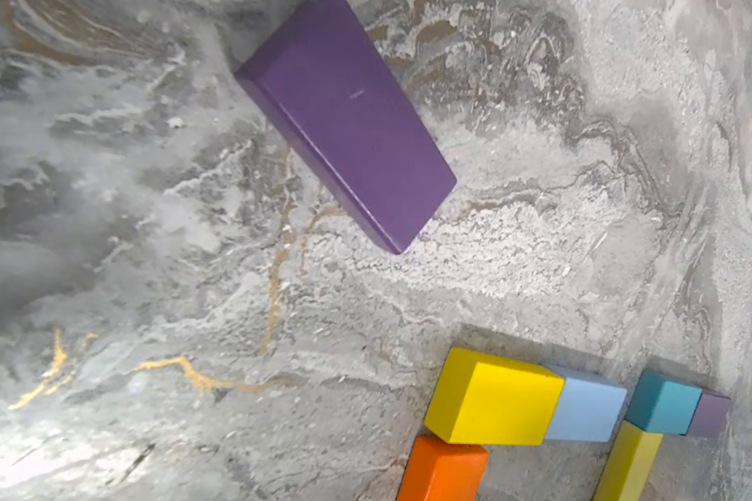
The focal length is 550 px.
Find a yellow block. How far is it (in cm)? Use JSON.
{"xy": [495, 395], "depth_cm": 20.4}
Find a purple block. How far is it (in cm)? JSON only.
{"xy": [316, 77], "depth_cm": 12.7}
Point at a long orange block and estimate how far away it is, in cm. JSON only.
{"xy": [441, 480], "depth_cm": 19.9}
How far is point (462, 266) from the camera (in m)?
0.196
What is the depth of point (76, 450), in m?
0.128
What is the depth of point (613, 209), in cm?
25.0
